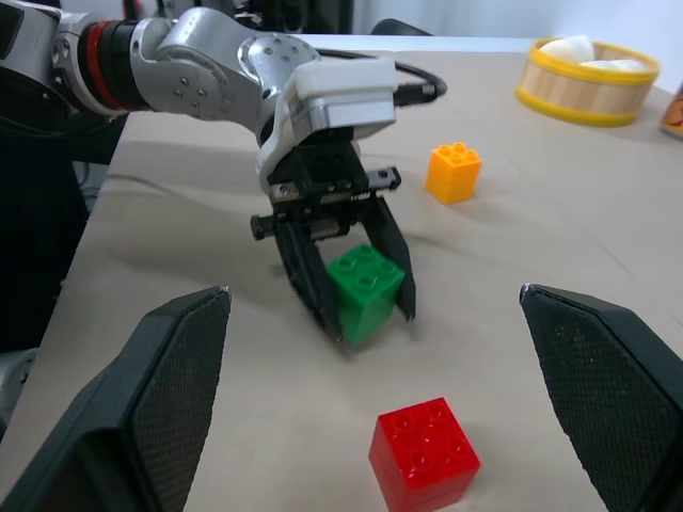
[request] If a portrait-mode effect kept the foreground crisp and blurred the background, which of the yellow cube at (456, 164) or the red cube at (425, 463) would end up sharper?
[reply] the red cube
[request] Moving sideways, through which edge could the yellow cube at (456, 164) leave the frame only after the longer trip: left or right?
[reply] left
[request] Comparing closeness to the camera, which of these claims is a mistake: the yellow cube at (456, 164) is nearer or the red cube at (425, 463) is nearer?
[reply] the yellow cube is nearer
